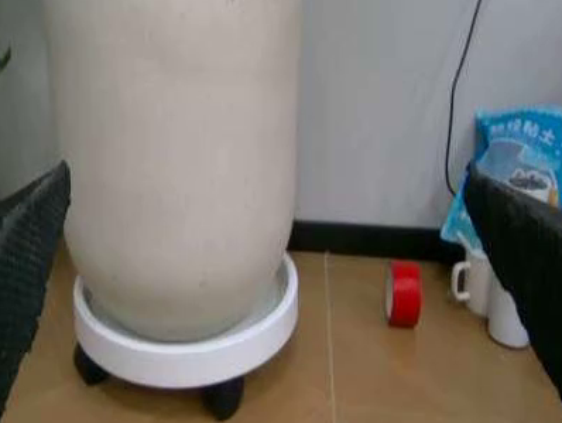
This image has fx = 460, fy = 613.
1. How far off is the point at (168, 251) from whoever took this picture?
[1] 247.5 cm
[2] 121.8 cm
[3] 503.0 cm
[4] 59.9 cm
4
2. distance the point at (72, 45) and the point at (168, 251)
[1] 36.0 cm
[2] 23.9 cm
2
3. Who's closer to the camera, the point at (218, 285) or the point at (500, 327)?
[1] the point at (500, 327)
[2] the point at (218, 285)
2
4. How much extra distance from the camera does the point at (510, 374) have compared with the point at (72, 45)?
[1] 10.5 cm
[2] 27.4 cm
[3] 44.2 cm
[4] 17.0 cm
2
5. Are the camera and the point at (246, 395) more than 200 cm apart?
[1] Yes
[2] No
2
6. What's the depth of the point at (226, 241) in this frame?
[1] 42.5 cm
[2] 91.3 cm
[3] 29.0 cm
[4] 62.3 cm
4
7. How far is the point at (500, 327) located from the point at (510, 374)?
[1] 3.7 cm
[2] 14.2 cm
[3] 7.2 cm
3
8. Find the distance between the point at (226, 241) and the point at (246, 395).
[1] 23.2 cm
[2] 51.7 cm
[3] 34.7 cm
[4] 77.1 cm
1
